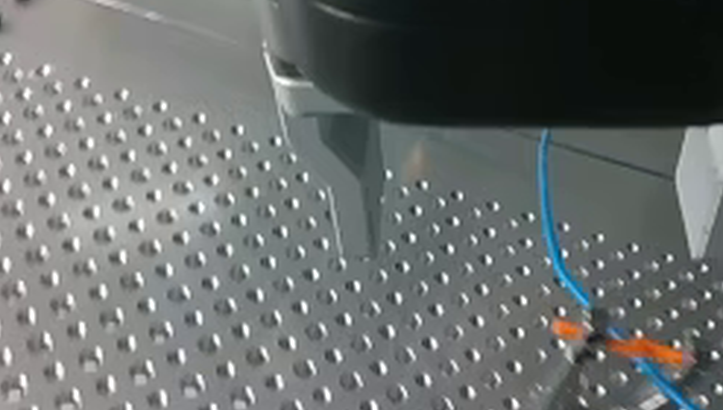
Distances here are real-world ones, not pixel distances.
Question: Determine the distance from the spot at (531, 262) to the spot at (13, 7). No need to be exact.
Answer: 308 millimeters

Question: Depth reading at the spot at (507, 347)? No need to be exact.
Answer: 404 millimeters

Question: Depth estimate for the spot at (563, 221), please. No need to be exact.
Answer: 471 millimeters

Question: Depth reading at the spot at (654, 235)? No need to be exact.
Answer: 478 millimeters

